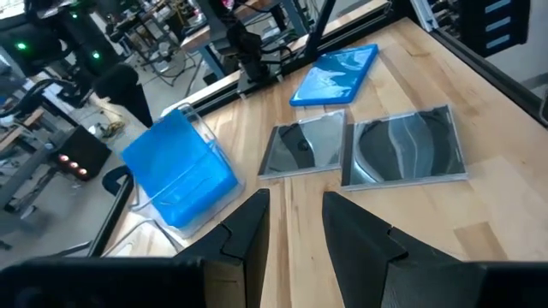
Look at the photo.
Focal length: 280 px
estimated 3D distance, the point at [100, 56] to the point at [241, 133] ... 289 mm.
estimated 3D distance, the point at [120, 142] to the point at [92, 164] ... 489 mm.
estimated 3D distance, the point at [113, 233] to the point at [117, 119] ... 4341 mm.
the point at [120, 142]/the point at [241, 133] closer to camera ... The point at [241, 133].
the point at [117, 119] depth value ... 4294 mm.
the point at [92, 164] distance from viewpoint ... 3391 mm.
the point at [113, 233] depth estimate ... 581 mm.
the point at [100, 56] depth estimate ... 419 mm.
